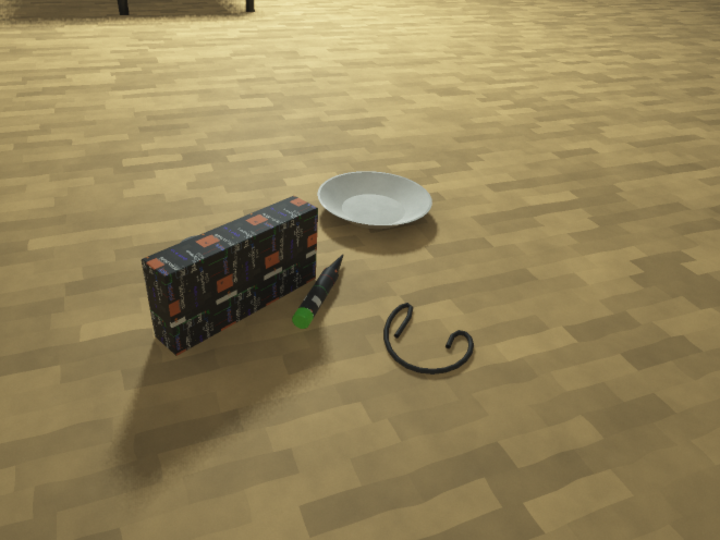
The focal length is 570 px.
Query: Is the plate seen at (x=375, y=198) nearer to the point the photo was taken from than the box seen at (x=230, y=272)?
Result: no
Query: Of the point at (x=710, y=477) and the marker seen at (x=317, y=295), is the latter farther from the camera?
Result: yes
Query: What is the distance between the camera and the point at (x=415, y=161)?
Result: The point at (x=415, y=161) appears at a camera distance of 0.915 m.
